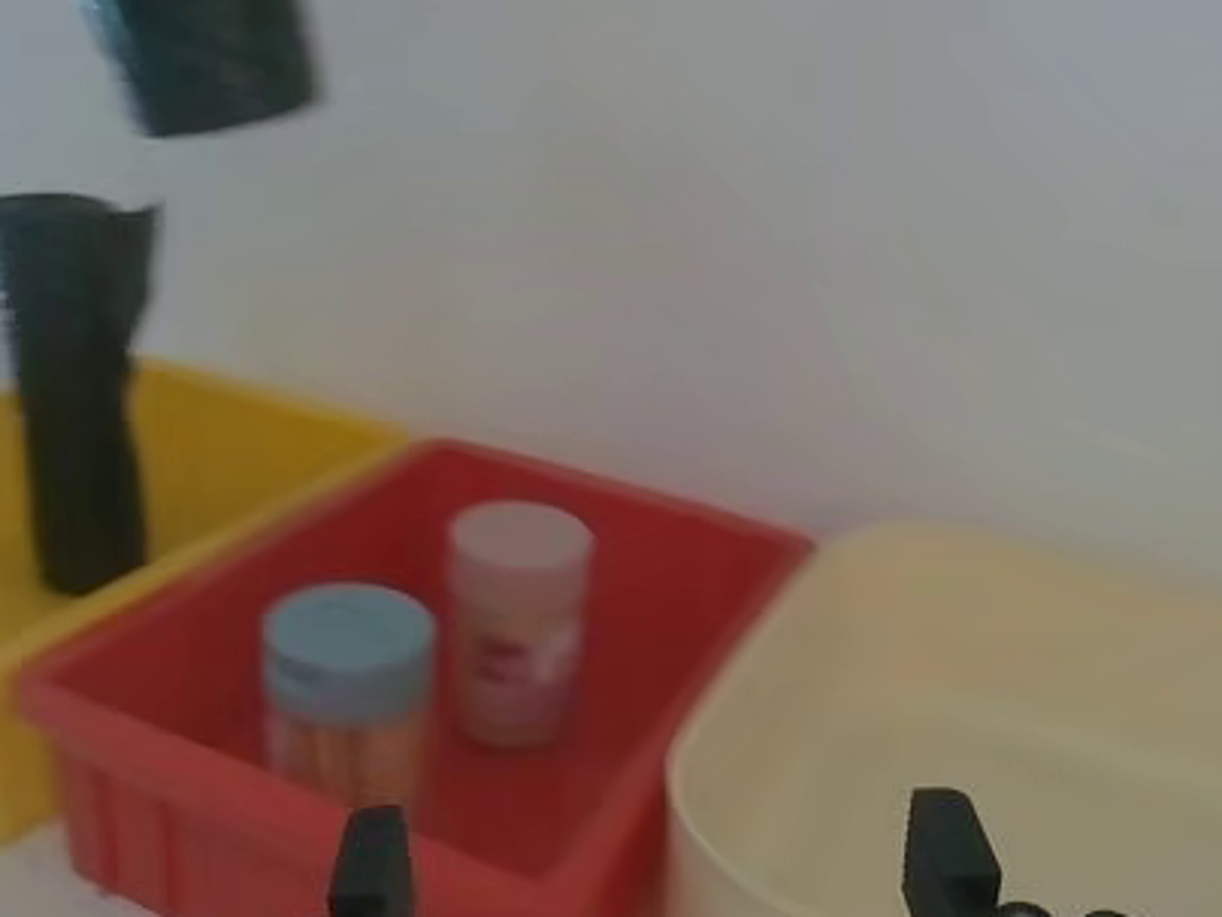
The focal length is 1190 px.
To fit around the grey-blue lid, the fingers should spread 4.6 cm.
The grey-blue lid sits 33.1 cm from the camera.
